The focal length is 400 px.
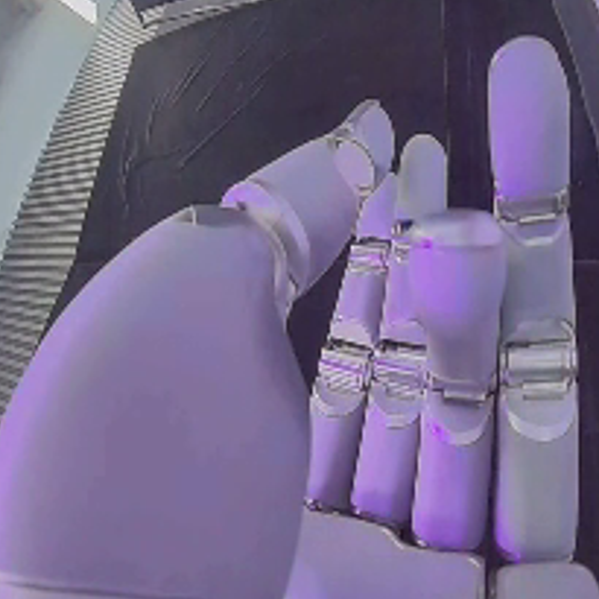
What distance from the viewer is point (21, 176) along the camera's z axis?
1.24 meters

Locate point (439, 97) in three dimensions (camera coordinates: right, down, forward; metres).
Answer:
(0.322, -0.363, 0.829)

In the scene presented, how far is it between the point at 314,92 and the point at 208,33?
471 mm

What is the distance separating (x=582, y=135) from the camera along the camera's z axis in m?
0.69

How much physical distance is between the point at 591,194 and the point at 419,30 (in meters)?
0.54

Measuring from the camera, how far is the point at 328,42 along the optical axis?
97.6 cm

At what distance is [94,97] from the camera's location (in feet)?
4.05

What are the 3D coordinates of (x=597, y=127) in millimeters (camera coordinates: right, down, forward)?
(260, -117, 278)

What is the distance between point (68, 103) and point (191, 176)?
2.541 feet

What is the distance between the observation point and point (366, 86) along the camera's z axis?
891mm

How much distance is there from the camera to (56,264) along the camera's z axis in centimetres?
102.2

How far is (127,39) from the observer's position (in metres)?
1.30

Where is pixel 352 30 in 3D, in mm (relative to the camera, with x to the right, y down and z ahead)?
(147, -578, 972)

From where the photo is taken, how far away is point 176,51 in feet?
3.81

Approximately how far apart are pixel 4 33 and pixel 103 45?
40.92 inches

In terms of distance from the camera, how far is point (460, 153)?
769mm

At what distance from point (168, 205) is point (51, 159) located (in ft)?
2.10

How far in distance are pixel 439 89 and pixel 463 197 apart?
0.25m
